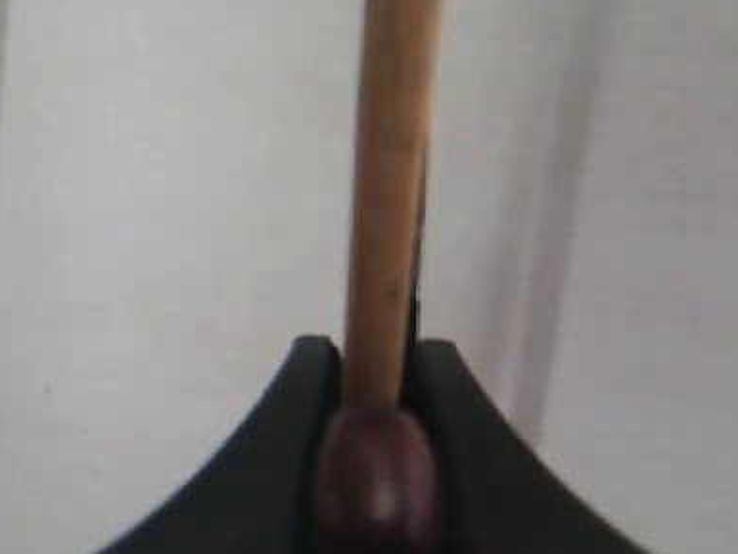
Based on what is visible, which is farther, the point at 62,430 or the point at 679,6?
the point at 62,430

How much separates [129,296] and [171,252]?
0.050 feet

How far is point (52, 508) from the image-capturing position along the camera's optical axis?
24.6 cm

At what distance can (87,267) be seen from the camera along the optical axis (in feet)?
0.754

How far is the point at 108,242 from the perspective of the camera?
0.228 m

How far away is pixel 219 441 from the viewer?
9.47 inches

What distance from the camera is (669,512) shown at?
24.3 cm

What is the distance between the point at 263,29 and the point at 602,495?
0.459 ft

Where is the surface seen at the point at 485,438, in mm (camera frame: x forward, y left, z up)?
(93, -11, -15)

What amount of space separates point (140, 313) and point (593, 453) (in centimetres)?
11.6

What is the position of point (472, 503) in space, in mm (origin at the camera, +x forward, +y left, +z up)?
(81, -8, -18)

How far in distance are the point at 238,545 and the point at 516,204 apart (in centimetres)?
16.3

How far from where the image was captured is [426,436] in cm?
9.4

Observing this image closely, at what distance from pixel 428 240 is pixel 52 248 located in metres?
0.091

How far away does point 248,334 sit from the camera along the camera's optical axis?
0.234 meters

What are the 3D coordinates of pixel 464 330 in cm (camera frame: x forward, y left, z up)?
(23.2, -2.3, -1.3)

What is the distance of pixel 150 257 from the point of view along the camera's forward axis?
0.752 feet

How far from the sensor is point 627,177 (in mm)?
223

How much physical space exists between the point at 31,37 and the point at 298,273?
8.4 cm
